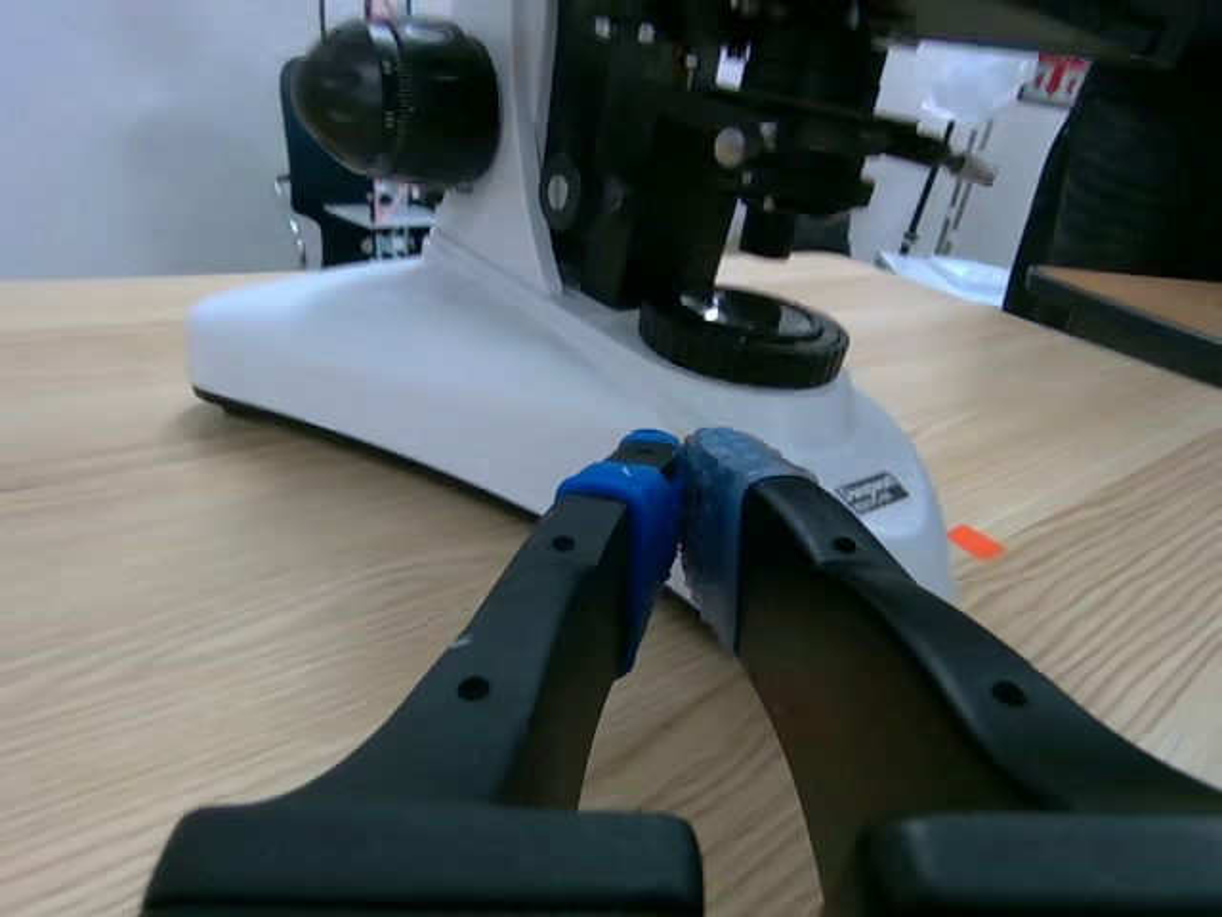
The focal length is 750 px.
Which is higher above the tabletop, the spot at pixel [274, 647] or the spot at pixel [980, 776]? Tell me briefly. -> The one that's higher is the spot at pixel [980, 776].
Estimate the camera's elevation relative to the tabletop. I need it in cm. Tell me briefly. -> The camera is 14.9 cm above the tabletop.
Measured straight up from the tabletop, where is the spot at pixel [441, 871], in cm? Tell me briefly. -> The spot at pixel [441, 871] is 10.7 cm above the tabletop.
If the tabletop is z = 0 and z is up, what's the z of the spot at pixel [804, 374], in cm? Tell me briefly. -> Measured up from the tabletop, the spot at pixel [804, 374] is at 7.8 cm.
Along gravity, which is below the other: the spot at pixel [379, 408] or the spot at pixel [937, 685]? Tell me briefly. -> The one that's lower is the spot at pixel [379, 408].
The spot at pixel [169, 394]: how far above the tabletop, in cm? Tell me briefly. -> Measured up from the tabletop, the spot at pixel [169, 394] is at 0.0 cm.
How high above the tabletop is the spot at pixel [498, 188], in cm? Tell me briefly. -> Measured up from the tabletop, the spot at pixel [498, 188] is at 10.2 cm.
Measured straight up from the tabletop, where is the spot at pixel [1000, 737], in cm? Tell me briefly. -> Measured up from the tabletop, the spot at pixel [1000, 737] is at 10.5 cm.
